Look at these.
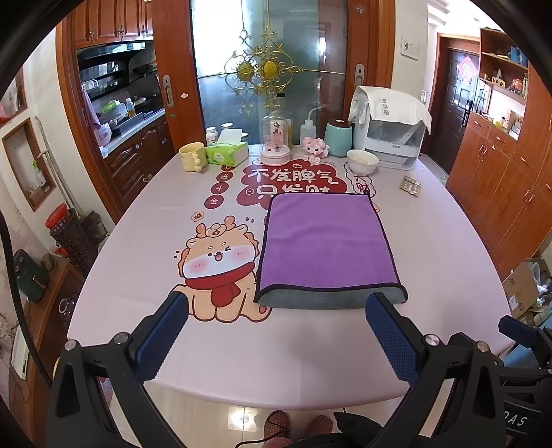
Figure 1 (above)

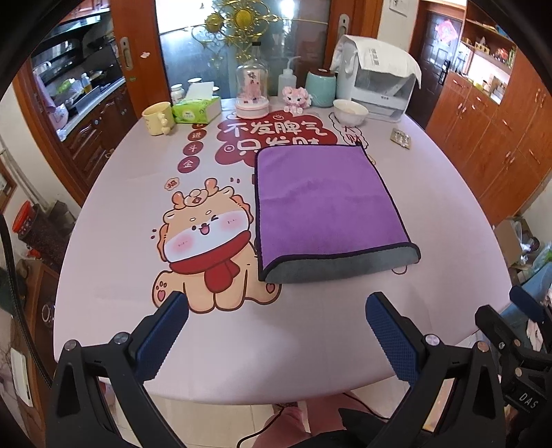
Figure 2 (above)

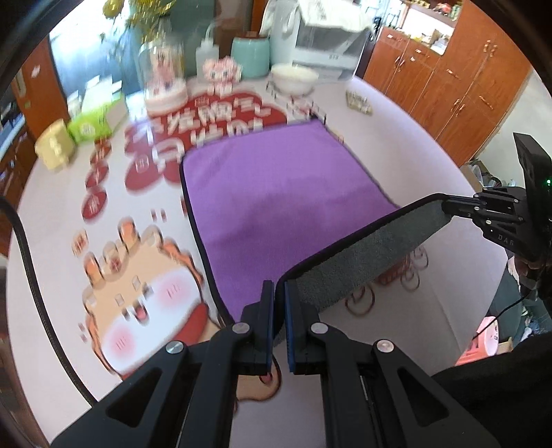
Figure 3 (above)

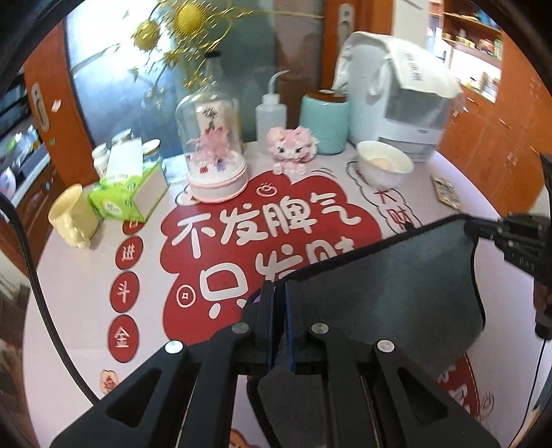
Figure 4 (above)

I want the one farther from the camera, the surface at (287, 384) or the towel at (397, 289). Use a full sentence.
When the surface at (287, 384) and the towel at (397, 289) are compared by camera distance, the farther is the towel at (397, 289).
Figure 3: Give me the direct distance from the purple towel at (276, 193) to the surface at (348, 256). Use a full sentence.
The purple towel at (276, 193) and the surface at (348, 256) sit about 16.0 cm from each other.
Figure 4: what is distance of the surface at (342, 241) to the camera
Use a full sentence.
The surface at (342, 241) sits 28.9 cm from the camera.
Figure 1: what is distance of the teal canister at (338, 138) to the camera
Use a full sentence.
The teal canister at (338, 138) appears at a camera distance of 71.0 cm.
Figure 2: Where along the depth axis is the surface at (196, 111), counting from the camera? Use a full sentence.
The camera's distance to the surface at (196, 111) comes out to 52.6 cm.
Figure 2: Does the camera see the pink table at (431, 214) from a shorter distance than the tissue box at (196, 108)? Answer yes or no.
yes
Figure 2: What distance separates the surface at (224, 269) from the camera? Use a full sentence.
The photo places the surface at (224, 269) at a depth of 32.4 cm.
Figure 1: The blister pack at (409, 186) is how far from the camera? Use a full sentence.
The depth of the blister pack at (409, 186) is 62.4 cm.
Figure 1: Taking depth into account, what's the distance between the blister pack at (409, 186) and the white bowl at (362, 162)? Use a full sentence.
The Euclidean distance from the blister pack at (409, 186) to the white bowl at (362, 162) measures 19.3 cm.
